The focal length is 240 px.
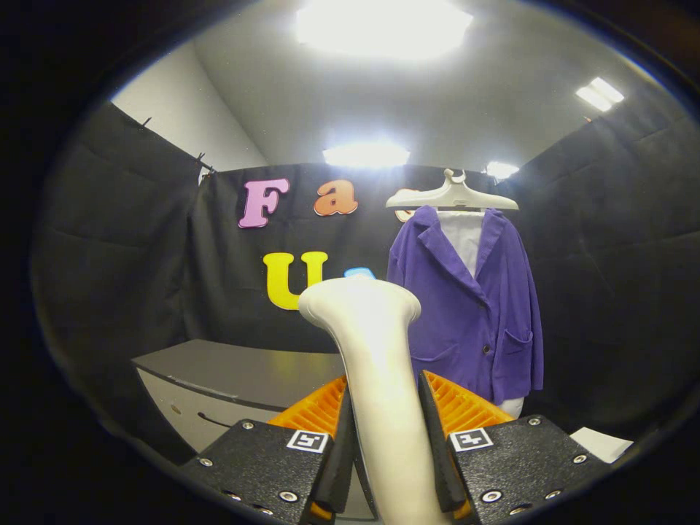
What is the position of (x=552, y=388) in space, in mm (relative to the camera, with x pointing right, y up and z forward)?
(827, -618, 592)

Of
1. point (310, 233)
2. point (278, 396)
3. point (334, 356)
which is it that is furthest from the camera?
point (310, 233)

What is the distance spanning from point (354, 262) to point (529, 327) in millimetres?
871

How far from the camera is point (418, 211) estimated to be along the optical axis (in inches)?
23.20

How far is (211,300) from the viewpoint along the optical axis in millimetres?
1046

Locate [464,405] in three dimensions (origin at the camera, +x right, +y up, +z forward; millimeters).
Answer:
(49, -75, 82)

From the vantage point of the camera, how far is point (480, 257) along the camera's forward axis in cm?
51.5

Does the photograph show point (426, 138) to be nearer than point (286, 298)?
No

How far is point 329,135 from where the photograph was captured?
8.179ft

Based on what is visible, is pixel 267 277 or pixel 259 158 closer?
pixel 267 277

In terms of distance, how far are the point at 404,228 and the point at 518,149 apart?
123.15 inches

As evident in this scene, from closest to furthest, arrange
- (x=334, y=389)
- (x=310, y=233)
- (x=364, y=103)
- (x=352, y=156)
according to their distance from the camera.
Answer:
(x=334, y=389) → (x=310, y=233) → (x=364, y=103) → (x=352, y=156)

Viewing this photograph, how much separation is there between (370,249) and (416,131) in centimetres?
213.9

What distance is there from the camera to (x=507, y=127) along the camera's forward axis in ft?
6.226

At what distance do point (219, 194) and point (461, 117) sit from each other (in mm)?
2455

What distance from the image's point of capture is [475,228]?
1.828 feet

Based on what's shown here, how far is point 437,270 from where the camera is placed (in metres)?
0.529

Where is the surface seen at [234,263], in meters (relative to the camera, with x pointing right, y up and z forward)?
(-0.591, -0.001, 1.118)

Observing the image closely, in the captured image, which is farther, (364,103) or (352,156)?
(352,156)

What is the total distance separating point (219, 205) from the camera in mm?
1174

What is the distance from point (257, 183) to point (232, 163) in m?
1.068

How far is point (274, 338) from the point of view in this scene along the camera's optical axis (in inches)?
41.33

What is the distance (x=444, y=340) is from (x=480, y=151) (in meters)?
3.191
